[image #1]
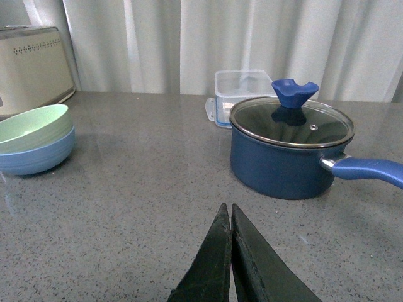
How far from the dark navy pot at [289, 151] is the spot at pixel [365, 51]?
about 0.527 m
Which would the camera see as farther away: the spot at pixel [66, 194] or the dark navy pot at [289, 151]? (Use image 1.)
the spot at pixel [66, 194]
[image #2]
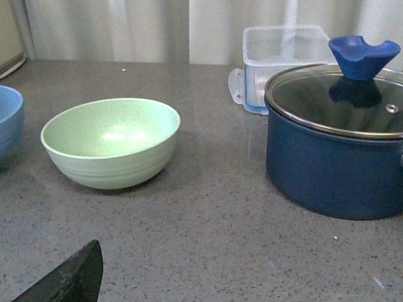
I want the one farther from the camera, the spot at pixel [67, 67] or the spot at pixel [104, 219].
the spot at pixel [67, 67]
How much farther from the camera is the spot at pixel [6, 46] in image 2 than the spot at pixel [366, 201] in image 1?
0.367 m
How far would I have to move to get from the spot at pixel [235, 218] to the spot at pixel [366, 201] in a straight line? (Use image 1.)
about 0.327 m
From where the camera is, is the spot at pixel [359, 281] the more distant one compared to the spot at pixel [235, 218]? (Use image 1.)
yep
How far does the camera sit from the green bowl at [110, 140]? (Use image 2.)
about 0.448 m
